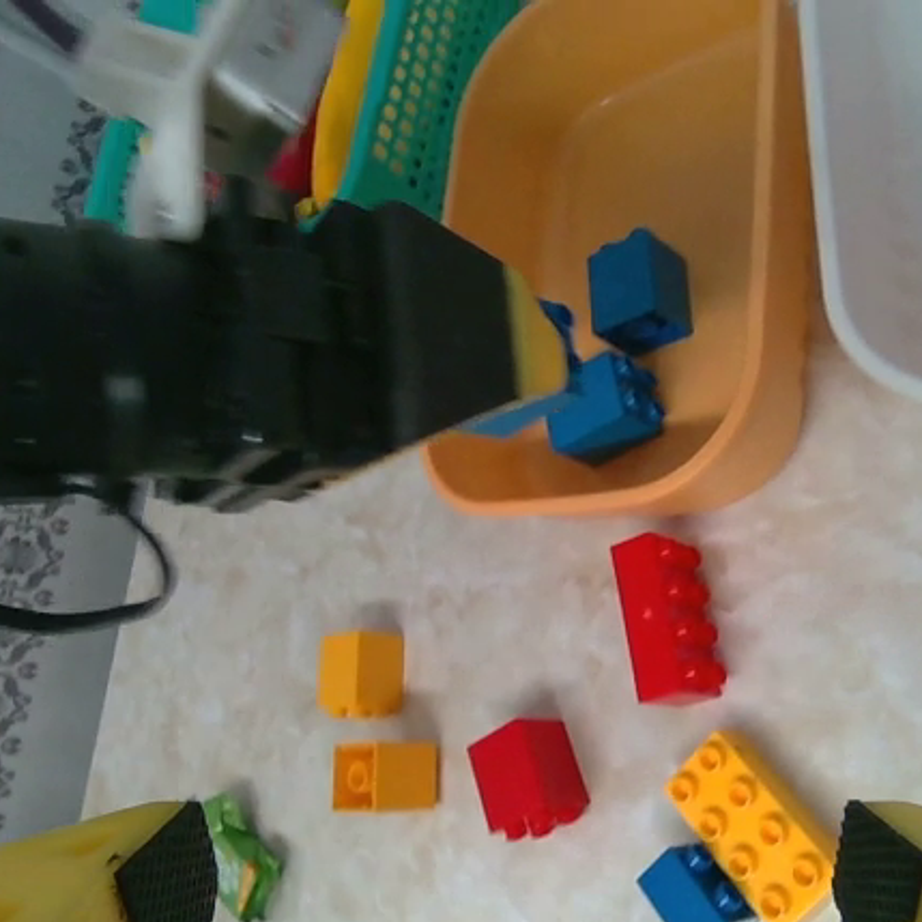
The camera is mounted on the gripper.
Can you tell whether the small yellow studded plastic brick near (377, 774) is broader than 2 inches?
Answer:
No
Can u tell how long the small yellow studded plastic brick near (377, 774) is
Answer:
2 inches
